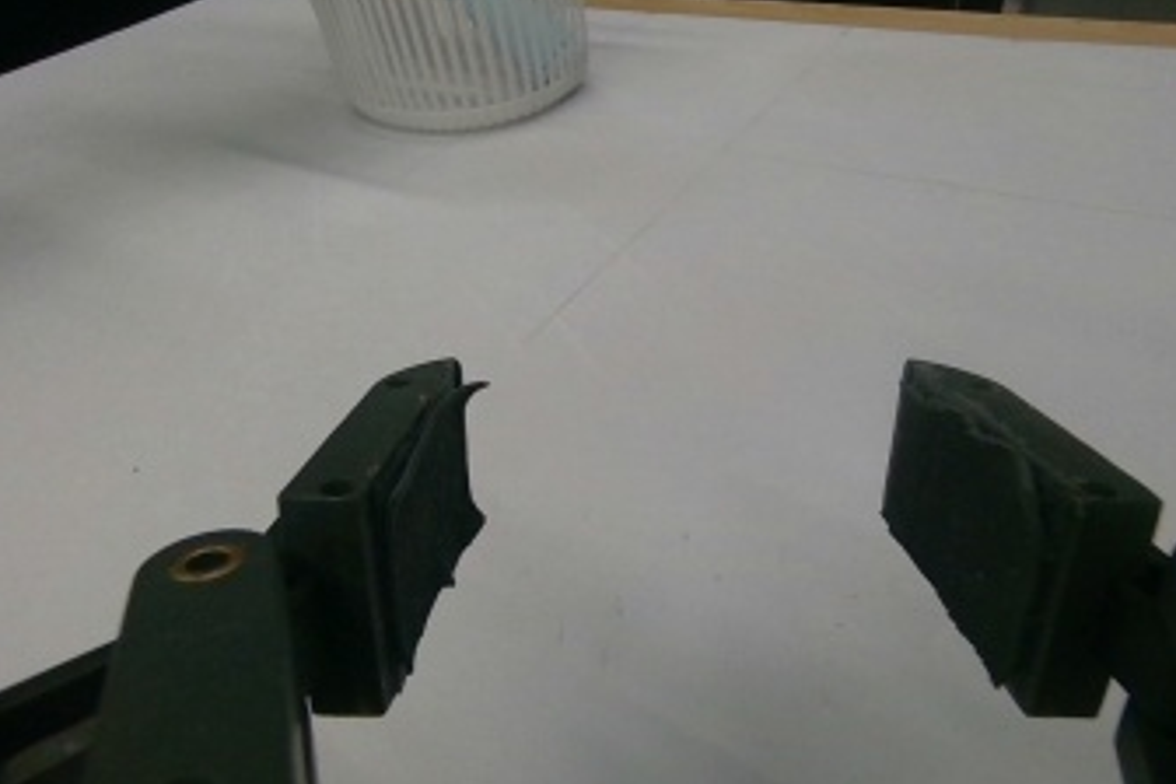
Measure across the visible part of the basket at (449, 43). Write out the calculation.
Real size ≈ 11.7 cm
Edges: (330, 54), (586, 54)
Size in pixels = 586 − 330 = 256 px
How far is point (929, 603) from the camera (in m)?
0.154
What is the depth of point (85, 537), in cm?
19.1
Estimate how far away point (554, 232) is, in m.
0.273
